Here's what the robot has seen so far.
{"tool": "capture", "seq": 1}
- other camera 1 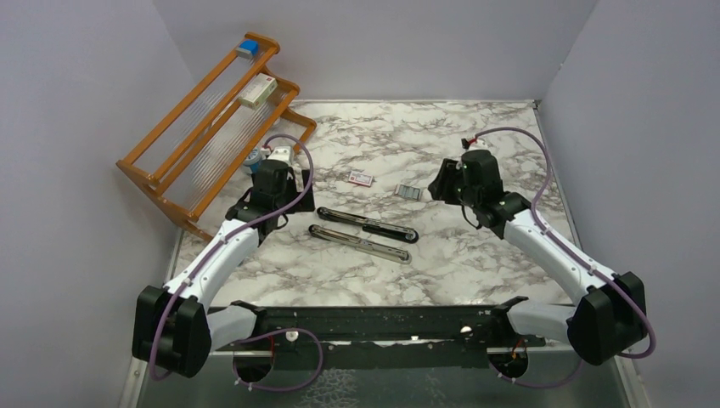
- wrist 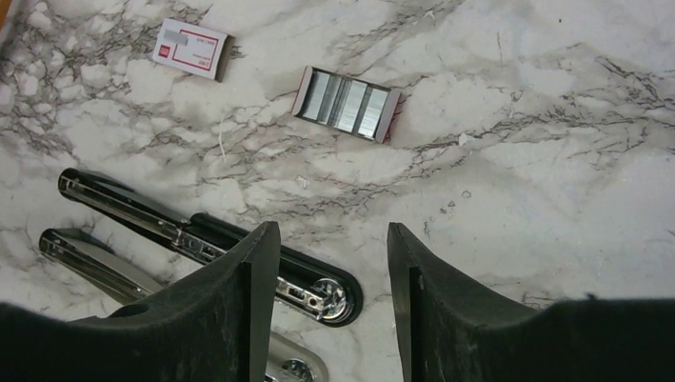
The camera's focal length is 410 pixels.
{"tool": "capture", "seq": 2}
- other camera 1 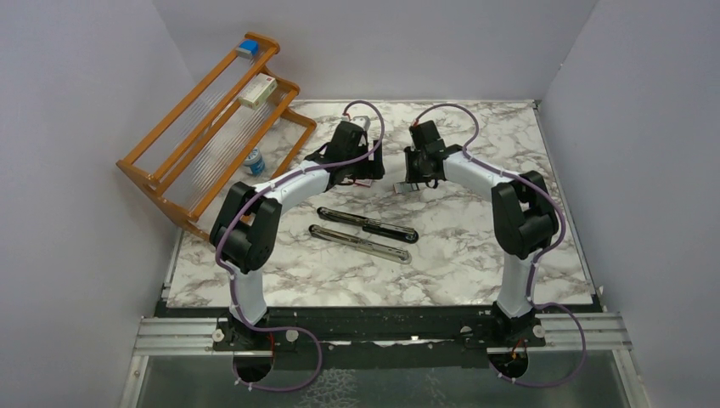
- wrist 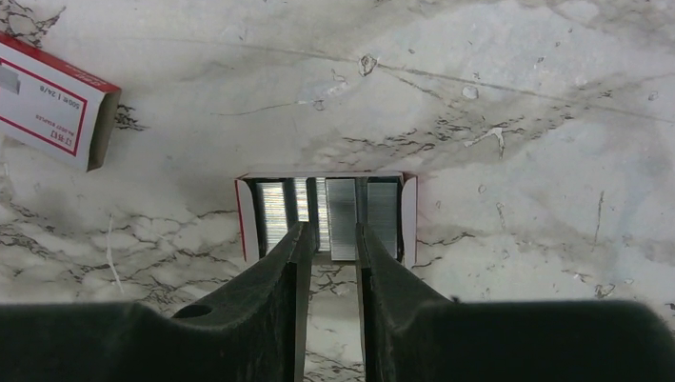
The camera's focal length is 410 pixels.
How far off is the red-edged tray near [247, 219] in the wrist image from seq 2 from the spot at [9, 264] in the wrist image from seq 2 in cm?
It's about 14.0 centimeters.
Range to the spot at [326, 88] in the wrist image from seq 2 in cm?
It's about 16.6 centimeters away.
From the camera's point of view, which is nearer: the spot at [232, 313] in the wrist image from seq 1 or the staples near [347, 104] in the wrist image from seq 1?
Closer: the spot at [232, 313] in the wrist image from seq 1
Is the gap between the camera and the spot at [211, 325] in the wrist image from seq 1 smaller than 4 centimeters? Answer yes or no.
no
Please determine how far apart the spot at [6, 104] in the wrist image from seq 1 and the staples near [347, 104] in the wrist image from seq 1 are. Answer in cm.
That's roughly 38.8 centimeters.
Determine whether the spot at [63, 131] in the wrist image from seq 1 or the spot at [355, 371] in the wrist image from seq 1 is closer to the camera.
the spot at [355, 371] in the wrist image from seq 1
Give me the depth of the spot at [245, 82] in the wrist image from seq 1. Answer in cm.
The depth is 33.6 centimeters.
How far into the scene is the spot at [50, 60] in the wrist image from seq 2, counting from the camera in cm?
17.6 centimeters or so.
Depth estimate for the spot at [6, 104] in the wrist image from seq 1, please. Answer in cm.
The spot at [6, 104] in the wrist image from seq 1 sits about 44.2 centimeters away.
